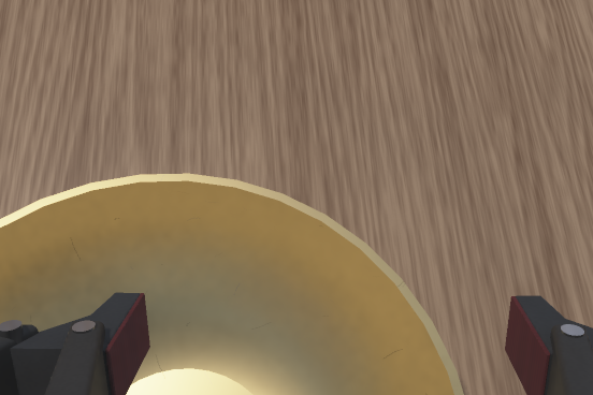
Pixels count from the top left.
From the hand camera's perspective, the point at (491,37) is offset from the gripper centerline by 5.2 cm up.
Relative to the jaws, the side-to-side position of the bowl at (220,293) is 4.3 cm to the left.
The lateral offset of the point at (491,37) from the gripper fingertips is 8.7 cm to the right.
The gap from the gripper tips to the point at (189,219) is around 10.2 cm.
From the lens, the bowl is about 24.9 cm away.
The forward distance from the fingertips along the approach axis to the point at (491,37) is 21.4 cm.
